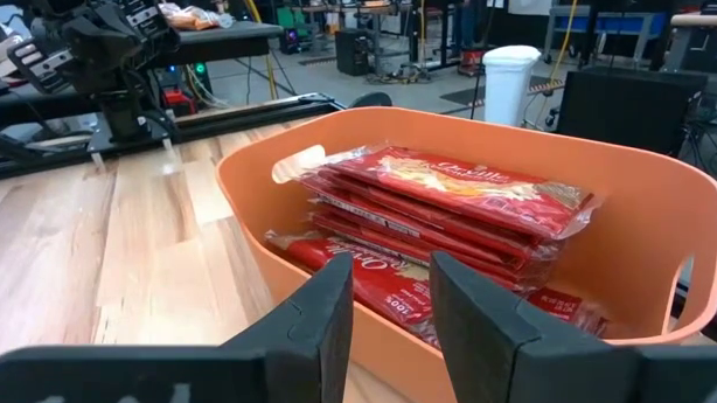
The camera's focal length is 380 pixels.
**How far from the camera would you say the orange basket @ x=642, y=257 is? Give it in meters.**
About 0.231 meters

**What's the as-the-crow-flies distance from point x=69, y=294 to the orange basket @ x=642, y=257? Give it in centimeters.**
About 44.3 centimeters

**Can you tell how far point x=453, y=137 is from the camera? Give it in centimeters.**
About 32.3 centimeters

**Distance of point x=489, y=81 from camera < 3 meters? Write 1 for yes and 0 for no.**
1

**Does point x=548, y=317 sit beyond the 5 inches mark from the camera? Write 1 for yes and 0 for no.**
0

